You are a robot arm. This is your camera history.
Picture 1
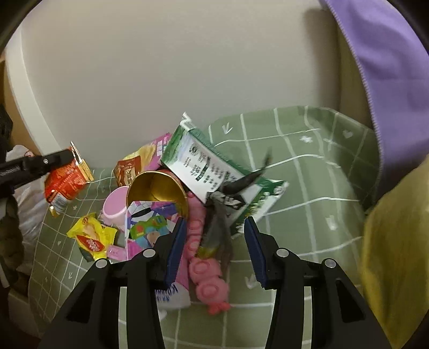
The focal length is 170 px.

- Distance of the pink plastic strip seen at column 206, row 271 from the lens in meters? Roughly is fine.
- Around 0.13 m
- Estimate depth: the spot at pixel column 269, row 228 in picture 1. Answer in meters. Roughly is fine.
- Around 0.14 m
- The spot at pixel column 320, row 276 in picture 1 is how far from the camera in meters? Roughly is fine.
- Around 0.06 m
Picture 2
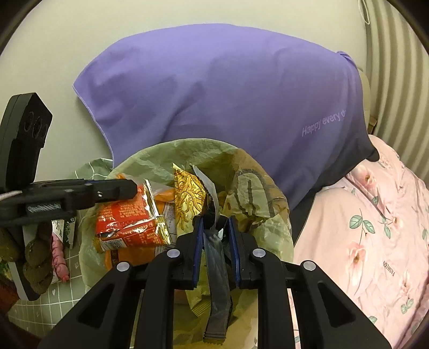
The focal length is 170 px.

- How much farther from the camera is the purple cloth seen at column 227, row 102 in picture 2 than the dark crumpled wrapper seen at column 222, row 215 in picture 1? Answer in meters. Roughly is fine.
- 0.09 m
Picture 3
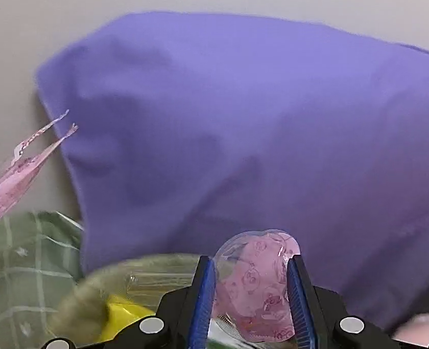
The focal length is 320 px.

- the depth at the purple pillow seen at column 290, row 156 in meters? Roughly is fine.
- Around 0.31 m
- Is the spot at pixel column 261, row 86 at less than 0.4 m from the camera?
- Yes
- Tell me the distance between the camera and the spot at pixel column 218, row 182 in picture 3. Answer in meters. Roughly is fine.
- Around 0.30 m
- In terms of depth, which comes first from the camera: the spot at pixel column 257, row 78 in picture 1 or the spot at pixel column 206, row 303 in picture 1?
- The spot at pixel column 206, row 303 in picture 1
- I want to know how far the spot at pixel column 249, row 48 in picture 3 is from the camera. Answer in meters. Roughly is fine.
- Around 0.33 m
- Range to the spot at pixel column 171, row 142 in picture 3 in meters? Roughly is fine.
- Around 0.29 m
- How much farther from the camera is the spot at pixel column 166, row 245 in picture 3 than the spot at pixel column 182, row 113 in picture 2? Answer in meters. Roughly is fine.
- 0.08 m
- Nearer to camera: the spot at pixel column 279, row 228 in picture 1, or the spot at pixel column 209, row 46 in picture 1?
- The spot at pixel column 279, row 228 in picture 1
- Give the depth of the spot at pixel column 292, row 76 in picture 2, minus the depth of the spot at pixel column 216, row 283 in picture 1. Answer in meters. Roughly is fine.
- 0.16 m
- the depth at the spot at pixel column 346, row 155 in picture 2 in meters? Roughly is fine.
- Around 0.54 m
